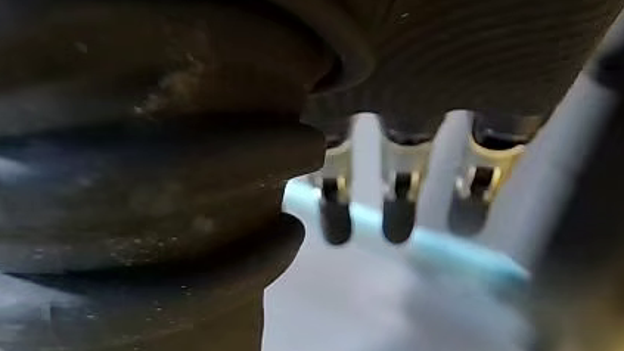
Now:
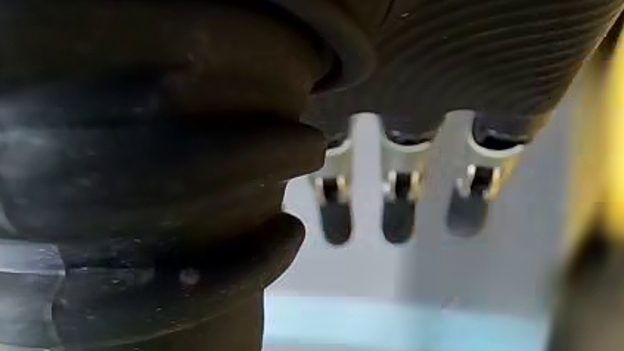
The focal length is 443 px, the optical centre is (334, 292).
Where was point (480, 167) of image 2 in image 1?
on the gripper
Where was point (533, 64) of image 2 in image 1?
on the gripper
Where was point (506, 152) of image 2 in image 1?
on the gripper
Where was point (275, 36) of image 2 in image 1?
on the gripper
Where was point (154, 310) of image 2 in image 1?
on the gripper
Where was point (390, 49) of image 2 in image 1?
on the gripper
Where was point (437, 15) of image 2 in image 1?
on the gripper
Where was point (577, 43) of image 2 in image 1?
on the gripper
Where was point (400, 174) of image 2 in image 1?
on the gripper
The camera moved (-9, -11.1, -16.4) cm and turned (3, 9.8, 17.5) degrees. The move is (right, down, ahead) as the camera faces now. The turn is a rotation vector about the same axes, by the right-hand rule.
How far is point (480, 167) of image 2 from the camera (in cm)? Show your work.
Match in image 1: it moves with the camera, so can't triangulate
Estimated depth: about 14.3 cm
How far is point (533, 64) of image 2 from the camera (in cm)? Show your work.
Match in image 1: it moves with the camera, so can't triangulate
Estimated depth: about 7.8 cm
